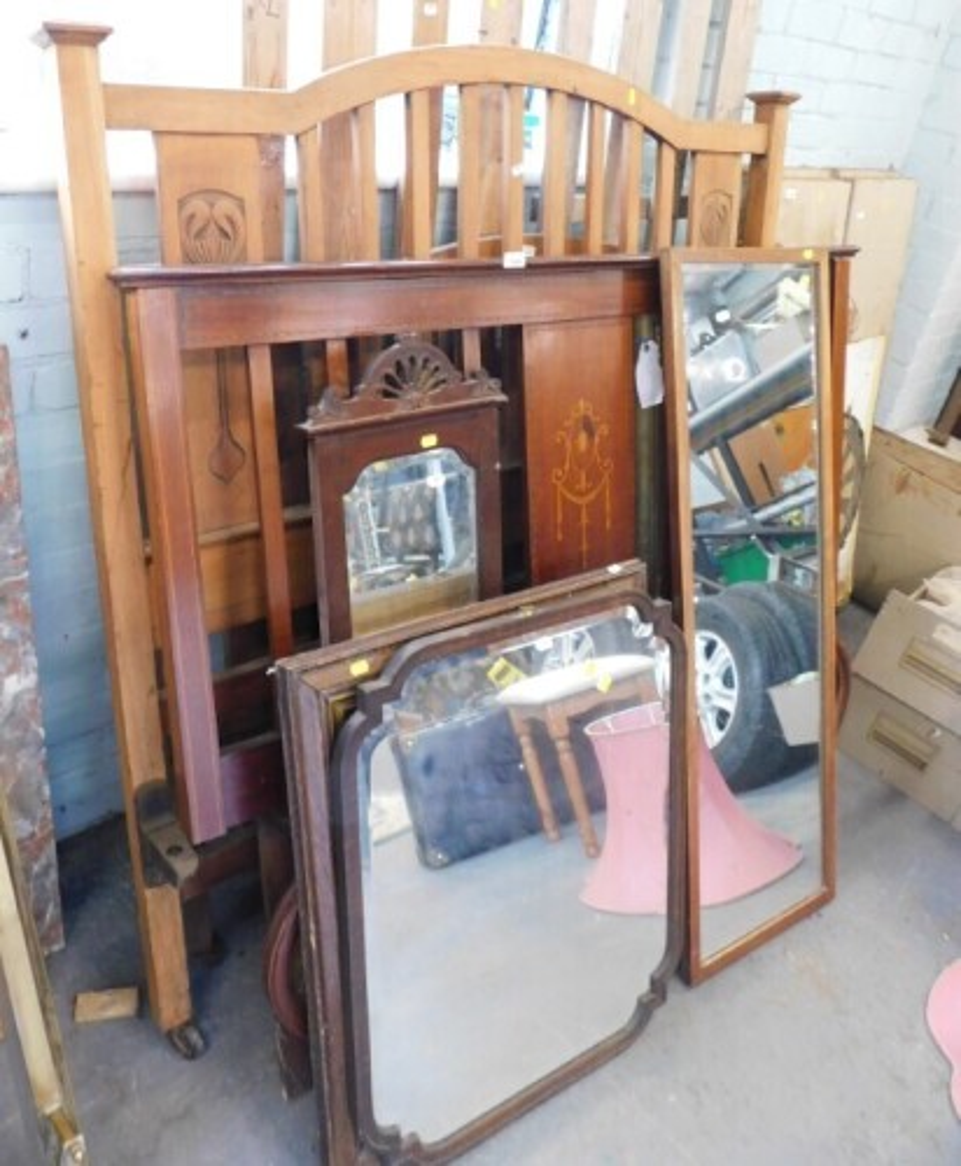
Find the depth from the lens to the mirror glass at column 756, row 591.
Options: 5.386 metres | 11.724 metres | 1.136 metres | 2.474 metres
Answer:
2.474 metres
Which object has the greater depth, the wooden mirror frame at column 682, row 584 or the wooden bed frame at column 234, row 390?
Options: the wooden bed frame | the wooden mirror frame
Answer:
the wooden mirror frame
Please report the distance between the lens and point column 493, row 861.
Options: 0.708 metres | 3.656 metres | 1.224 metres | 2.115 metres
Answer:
2.115 metres
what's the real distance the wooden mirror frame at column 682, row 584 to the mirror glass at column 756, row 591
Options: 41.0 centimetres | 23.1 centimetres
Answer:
23.1 centimetres
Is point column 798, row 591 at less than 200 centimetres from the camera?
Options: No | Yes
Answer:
No
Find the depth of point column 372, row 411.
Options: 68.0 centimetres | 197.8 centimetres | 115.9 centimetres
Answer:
197.8 centimetres
